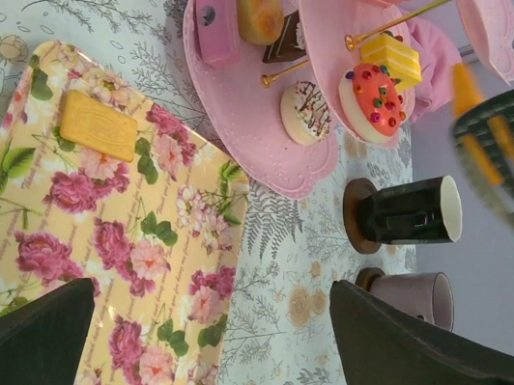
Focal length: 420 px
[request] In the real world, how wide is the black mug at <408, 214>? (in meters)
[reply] 0.075 meters
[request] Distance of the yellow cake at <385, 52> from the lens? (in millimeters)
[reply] 369 millimeters
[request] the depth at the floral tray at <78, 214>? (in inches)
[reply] 11.0 inches
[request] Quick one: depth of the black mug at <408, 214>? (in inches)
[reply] 19.8 inches
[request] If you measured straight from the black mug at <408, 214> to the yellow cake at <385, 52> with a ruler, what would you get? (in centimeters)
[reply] 20.8 centimeters
